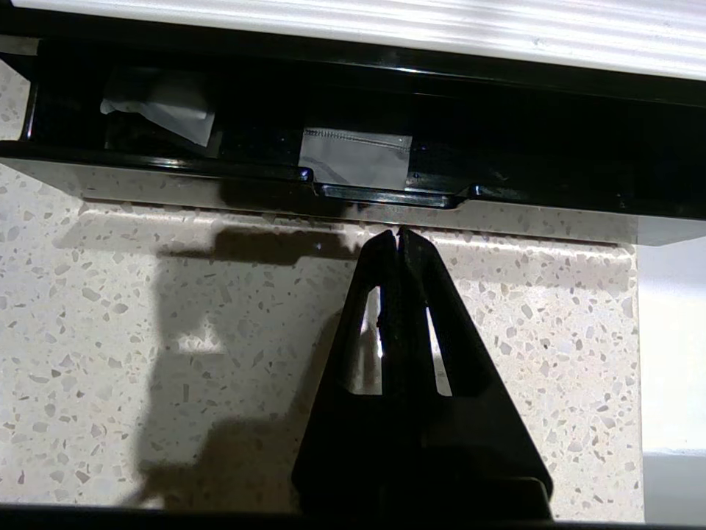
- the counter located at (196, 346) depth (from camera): 17.5 cm
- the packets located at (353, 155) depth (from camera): 16.9 cm
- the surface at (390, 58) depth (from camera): 12.2 cm
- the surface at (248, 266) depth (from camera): 18.0 cm
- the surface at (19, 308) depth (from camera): 17.3 cm
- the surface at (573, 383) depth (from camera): 18.1 cm
